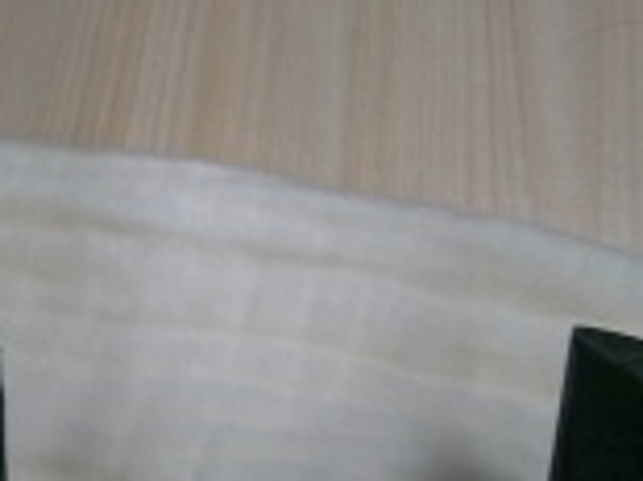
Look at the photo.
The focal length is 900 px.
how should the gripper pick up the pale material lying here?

pinch a fold or its edge gently and lift slowly so it doesn't slip or snag.

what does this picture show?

a blurry close view of a whitish cloth with soft folds lying on a light wood-grain surface, with dark gripper fingers at the lower edges.

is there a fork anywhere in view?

no, there isn't one

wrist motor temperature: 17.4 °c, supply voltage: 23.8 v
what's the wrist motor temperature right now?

the wrist motor is at 17.4 °c.

Let me check the distance from pixel (x=267, y=325) to pixel (x=89, y=313). Give it in cm.

~2.9 cm

